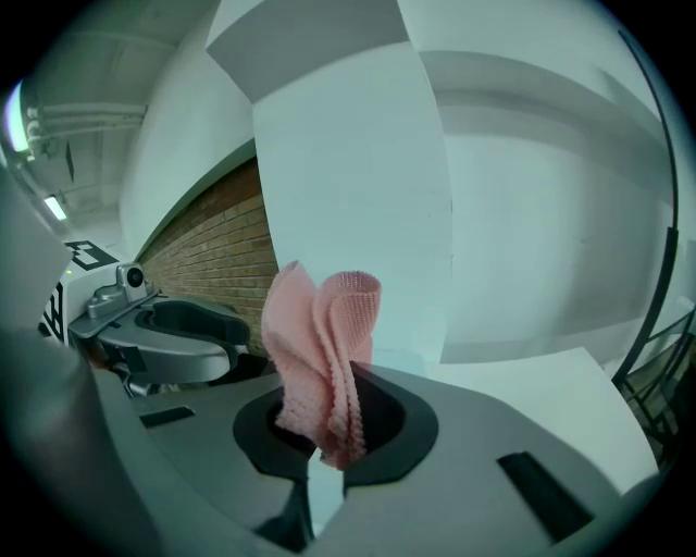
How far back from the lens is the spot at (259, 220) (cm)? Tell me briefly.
The spot at (259, 220) is at a depth of 60.3 centimetres.
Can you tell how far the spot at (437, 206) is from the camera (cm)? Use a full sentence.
From where the picture was taken, the spot at (437, 206) is about 24.8 centimetres away.
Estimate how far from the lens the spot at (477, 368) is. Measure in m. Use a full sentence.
The range from the camera to the spot at (477, 368) is 0.307 metres.
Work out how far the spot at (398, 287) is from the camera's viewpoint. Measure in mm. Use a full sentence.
The spot at (398, 287) lies at roughly 323 millimetres from the camera.
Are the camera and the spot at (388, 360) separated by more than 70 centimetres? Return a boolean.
false
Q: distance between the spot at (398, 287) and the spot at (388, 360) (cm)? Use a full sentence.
The direct distance between the spot at (398, 287) and the spot at (388, 360) works out to 18.4 centimetres.
